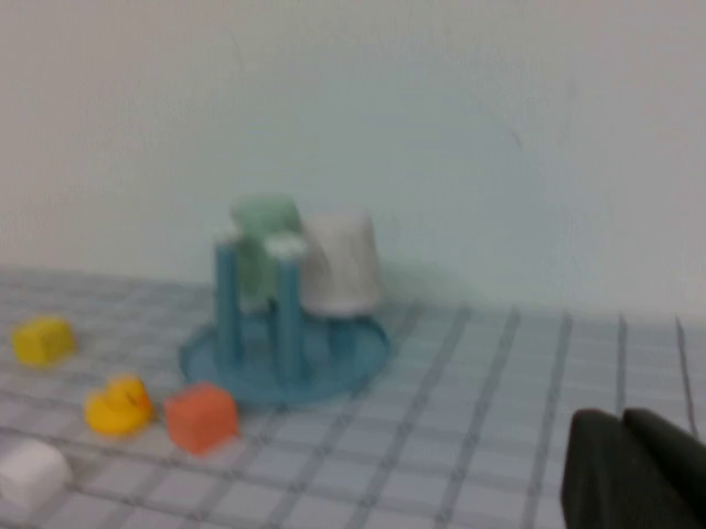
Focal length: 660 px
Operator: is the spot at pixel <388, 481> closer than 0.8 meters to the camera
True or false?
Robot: True.
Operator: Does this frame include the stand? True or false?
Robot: True.
